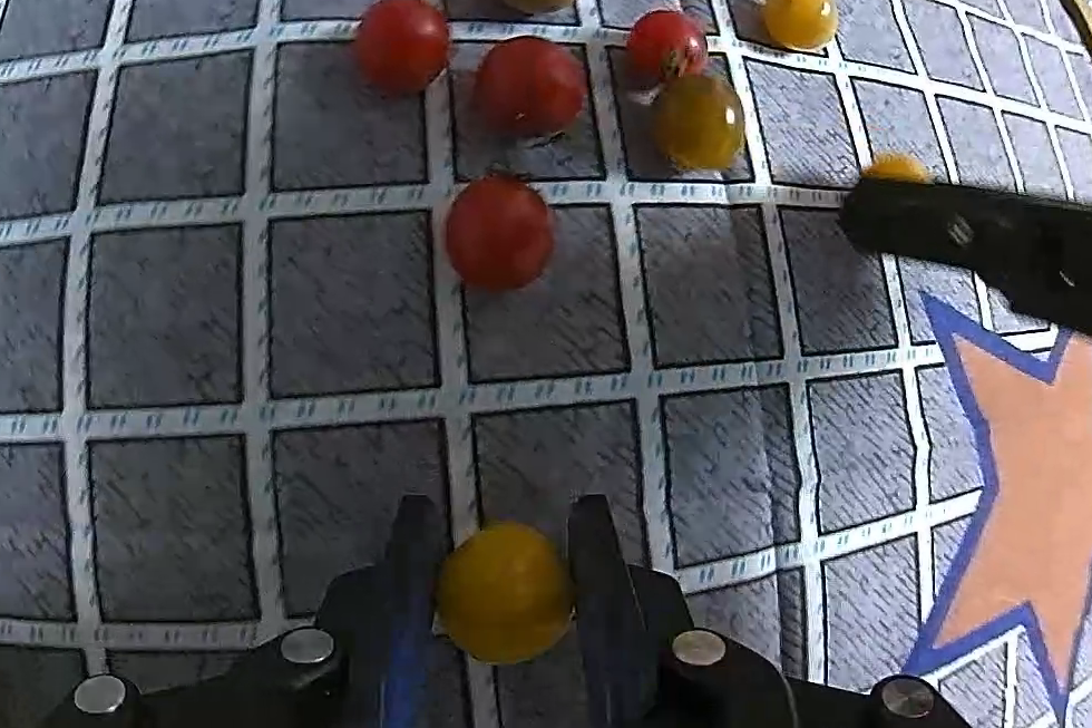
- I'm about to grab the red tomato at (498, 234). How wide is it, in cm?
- 2.1 cm
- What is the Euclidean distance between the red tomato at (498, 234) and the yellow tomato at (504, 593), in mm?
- 64 mm
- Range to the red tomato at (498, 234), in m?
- 0.126 m
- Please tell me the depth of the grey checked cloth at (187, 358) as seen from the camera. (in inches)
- 5.0 in
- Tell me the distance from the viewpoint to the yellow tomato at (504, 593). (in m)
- 0.110 m
